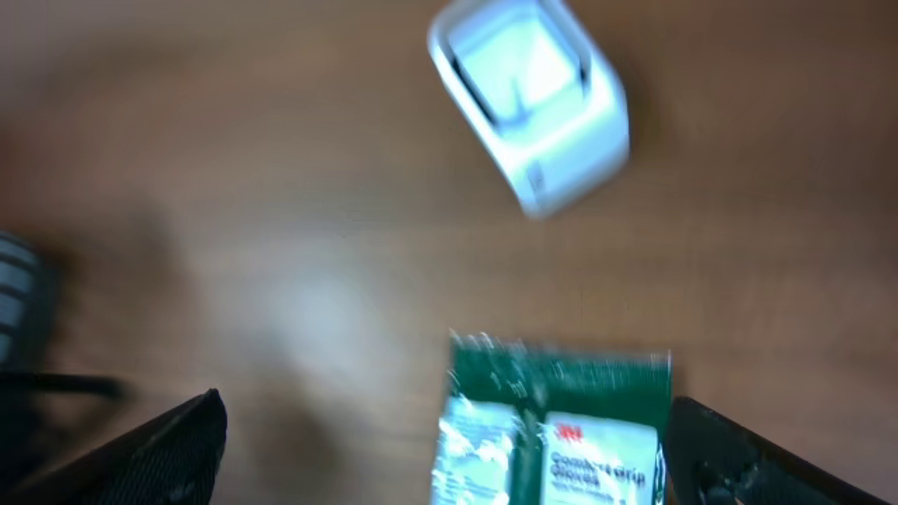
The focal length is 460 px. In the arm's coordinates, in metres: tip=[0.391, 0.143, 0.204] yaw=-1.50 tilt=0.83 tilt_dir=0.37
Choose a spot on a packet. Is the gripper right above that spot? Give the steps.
Packet: pixel (553, 421)
Going straight down, the gripper lands at: (548, 418)
Error right in the image ≈ 0.003 m
Error up in the image ≈ -0.002 m
Image right, in the arm's axes = (cos(yaw), sin(yaw)) = (cos(-1.50), sin(-1.50)) = (0.071, -0.997)
Image up, in the arm's axes = (-sin(yaw), cos(yaw)) = (0.997, 0.071)
Move = error right · image right + error up · image up = 0.003 · (0.071, -0.997) + (-0.002) · (0.997, 0.071) = (-0.002, -0.003) m
Goal = tip + move = (0.391, 0.143) + (-0.002, -0.003) = (0.389, 0.140) m
Length of the move = √((-0.002)² + (-0.003)²) = 0.004 m
Lined up (within 0.02 m)? 0.004 < 0.02, so yes
